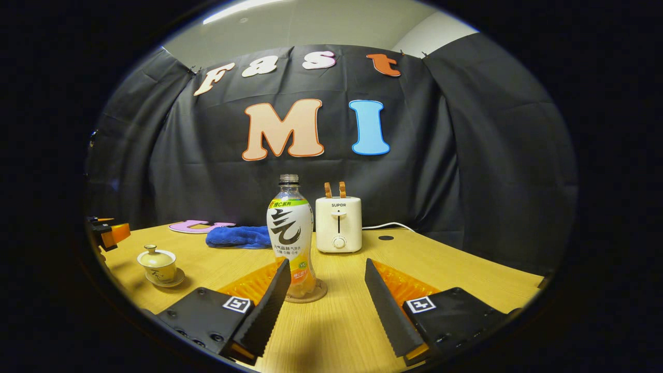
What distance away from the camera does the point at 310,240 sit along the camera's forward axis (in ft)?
0.720

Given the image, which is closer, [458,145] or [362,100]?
[458,145]

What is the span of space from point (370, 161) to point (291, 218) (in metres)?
0.576

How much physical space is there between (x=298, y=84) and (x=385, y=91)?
46.3 cm

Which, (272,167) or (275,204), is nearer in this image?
(275,204)

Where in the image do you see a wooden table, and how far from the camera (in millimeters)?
(456,269), 251 millimeters

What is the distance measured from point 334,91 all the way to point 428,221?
0.848m

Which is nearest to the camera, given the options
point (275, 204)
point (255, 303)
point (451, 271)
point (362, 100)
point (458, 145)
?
point (255, 303)

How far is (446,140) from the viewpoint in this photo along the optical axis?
0.603 metres

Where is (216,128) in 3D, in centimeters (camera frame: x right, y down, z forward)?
(-64.8, -39.6, 71.4)

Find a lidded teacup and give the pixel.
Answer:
(157, 261)

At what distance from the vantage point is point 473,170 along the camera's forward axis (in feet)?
1.663

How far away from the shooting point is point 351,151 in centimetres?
70.4

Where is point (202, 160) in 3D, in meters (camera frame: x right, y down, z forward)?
(-0.733, -0.191, 0.721)

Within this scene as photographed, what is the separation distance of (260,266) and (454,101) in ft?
3.460

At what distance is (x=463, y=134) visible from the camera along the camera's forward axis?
53.2cm

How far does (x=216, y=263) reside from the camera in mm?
299

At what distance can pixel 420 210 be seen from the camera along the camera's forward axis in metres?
0.667

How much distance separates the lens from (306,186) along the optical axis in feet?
2.361
